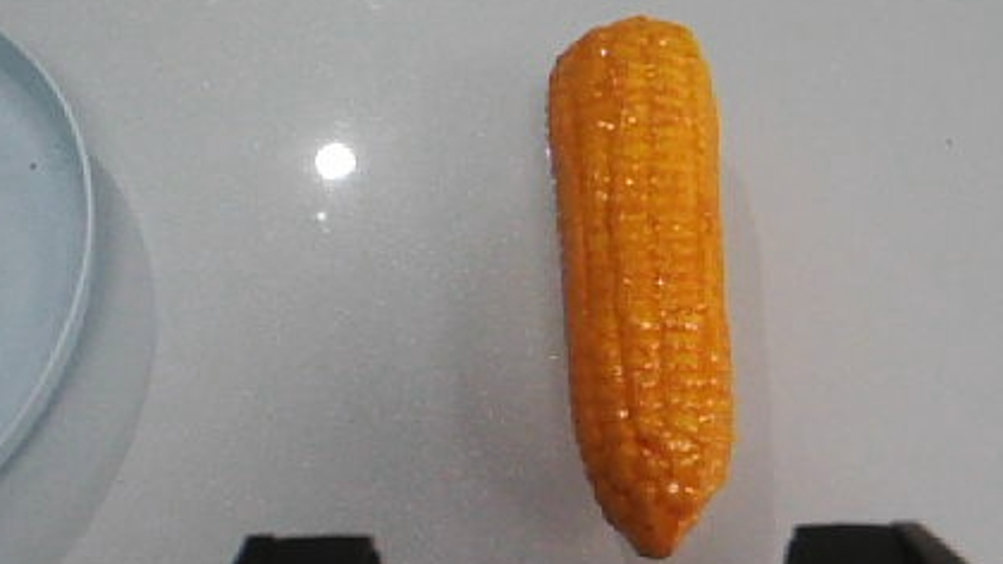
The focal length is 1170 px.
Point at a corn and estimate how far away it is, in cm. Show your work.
Pixel: (629, 89)
Edge pixels: (628, 20), (656, 557)
Apparent size = √((656 − 628)² + (557 − 20)²) = 538 px
True size ≈ 13.2 cm
Depth = focal length × true size / apparent size = 1170 × 13.2 / 538 = 28.7 cm
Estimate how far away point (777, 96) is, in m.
0.34
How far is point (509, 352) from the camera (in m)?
0.31
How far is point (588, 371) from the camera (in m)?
0.27
